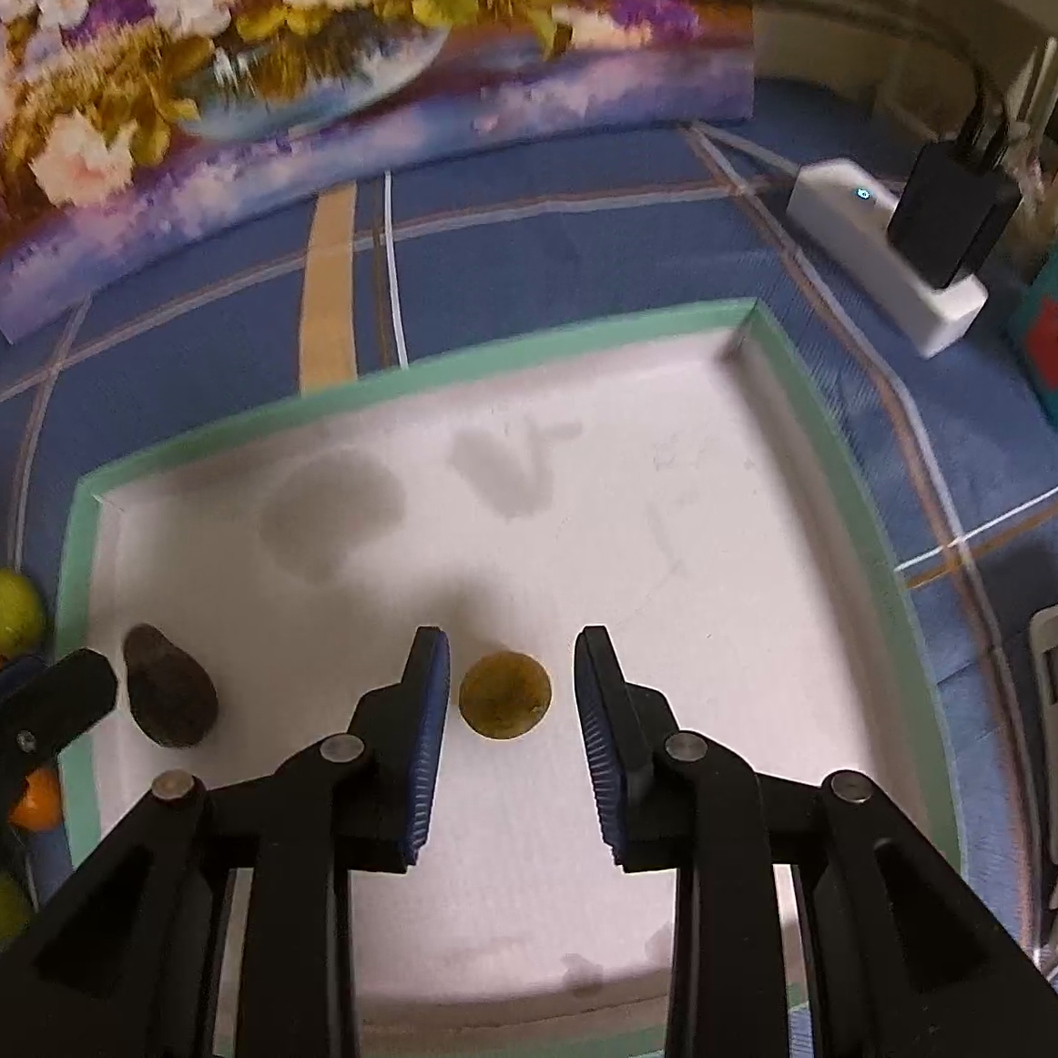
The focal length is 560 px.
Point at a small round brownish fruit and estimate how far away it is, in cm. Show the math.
Location: (506, 690)
Edges: (474, 664), (534, 725)
Apparent size = sqrt((534 - 474)^2 + (725 - 664)^2) = 86 px
Actual size ≈ 2.4 cm
Distance from the camera = focal length * actual size / apparent size = 560 * 2.4 / 86 = 15.6 cm
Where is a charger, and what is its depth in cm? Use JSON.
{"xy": [941, 192], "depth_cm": 15.1}
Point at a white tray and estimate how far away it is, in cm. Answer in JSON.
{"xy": [653, 476], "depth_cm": 19.2}
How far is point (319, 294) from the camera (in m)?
0.247
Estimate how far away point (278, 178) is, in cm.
28.2
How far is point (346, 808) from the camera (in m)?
0.066
